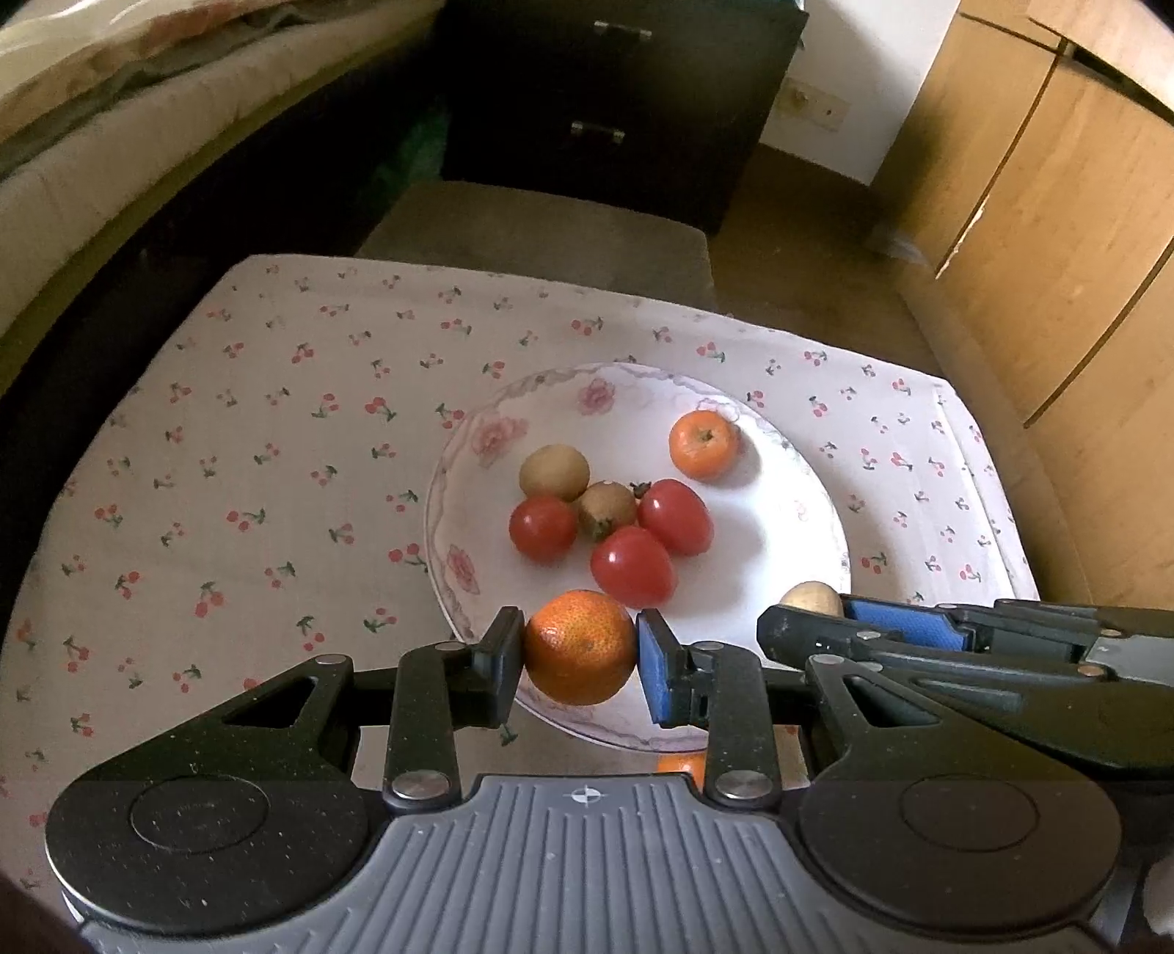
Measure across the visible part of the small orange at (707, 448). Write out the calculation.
Physical size ≈ 3.5 cm
Opposite edges: (674, 424), (732, 466)
Apparent size = √((732 − 674)² + (466 − 424)²) = 72 px
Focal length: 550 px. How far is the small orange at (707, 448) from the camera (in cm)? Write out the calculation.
Distance from the camera = focal length × physical size ÷ apparent size = 550 × 3.5 ÷ 72 = 26.7 cm
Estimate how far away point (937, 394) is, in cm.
37.2
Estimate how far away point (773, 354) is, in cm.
35.0
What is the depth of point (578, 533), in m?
0.241
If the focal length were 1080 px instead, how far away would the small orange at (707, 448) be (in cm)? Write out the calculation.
Distance from the camera = focal length × physical size ÷ apparent size = 1080 × 3.5 ÷ 72 = 52.5 cm
